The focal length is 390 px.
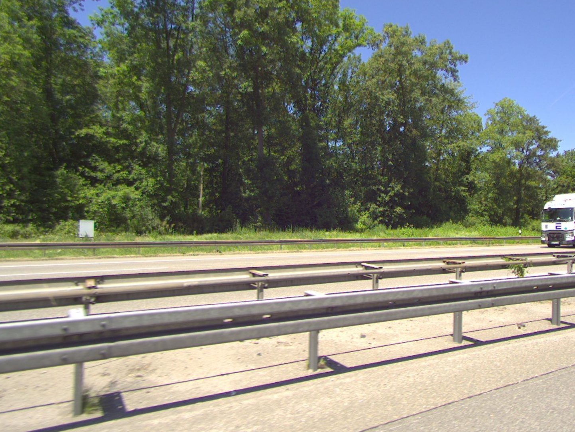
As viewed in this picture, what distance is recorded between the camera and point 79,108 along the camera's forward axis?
39.2 metres

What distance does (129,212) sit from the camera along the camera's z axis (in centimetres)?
3699

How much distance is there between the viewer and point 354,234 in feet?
103

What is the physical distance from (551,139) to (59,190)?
196 ft

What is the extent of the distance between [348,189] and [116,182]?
22737 mm

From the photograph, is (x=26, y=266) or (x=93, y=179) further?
(x=93, y=179)

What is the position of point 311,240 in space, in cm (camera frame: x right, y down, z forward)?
(154, 148, 2501)

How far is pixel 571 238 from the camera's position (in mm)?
28031

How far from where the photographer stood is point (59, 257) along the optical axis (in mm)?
18640

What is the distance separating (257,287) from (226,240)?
17655mm

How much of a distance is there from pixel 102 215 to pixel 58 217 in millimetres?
3075

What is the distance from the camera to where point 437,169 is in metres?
52.4

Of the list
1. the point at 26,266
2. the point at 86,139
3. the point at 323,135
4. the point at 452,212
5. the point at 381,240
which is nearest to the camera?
the point at 26,266

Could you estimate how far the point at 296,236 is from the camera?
29.2m

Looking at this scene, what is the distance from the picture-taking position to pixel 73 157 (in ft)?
137

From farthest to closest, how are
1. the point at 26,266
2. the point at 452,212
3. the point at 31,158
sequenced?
the point at 452,212 → the point at 31,158 → the point at 26,266

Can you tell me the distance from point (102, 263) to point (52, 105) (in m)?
30.7

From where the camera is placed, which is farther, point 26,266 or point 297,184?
point 297,184

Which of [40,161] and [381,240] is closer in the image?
[381,240]

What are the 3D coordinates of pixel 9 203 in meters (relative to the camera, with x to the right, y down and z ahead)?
(-20.58, -0.87, 31.40)

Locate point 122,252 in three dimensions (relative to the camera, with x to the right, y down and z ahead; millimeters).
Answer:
(-8089, 1742, 20303)

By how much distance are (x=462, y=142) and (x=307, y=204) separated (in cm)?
2485

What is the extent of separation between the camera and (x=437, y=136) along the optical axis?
171 feet
